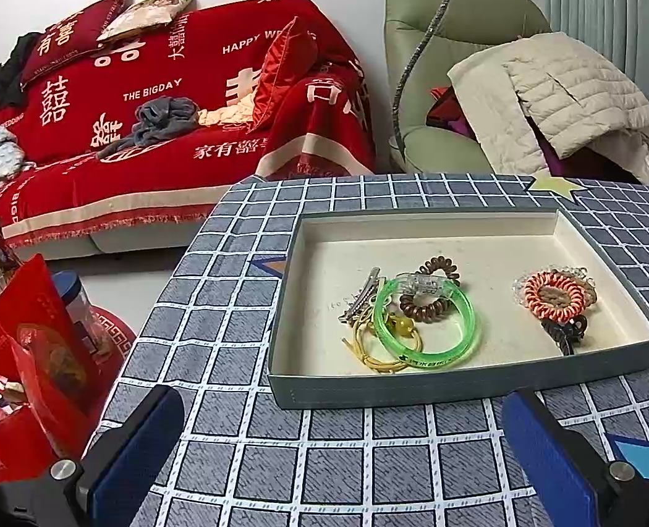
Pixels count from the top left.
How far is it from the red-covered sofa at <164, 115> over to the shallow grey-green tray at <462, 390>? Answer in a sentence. distance from the red-covered sofa at <164, 115> to the shallow grey-green tray at <462, 390> is roughly 140.7 cm
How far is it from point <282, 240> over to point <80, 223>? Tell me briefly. distance from point <282, 240> to point <80, 223> is roughly 112.7 cm
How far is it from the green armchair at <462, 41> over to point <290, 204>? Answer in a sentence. distance from the green armchair at <462, 41> to point <290, 204> is roughly 113.2 cm
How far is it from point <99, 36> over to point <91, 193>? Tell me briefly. distance from point <99, 36> to point <91, 193> is roughly 89.8 cm
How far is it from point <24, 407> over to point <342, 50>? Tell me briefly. distance from point <24, 407> to point <342, 50> is roughly 164.8 cm
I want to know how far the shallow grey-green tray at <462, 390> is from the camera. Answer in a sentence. Along the camera's viewing axis, the shallow grey-green tray at <462, 390> is 21.7 cm out.
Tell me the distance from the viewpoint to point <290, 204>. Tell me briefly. Point <290, 204> sits 49.0 cm from the camera.
